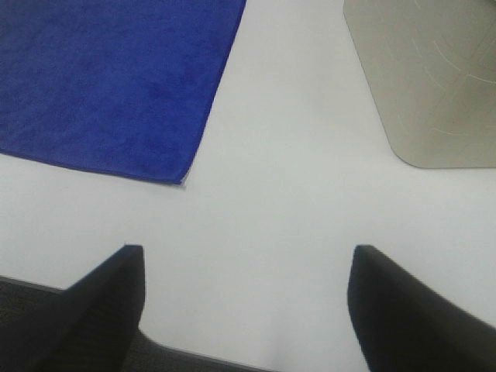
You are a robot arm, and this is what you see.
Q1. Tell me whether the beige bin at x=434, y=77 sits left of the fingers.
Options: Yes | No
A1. No

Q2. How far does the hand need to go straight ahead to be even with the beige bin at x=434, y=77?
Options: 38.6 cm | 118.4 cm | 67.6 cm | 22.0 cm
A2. 22.0 cm

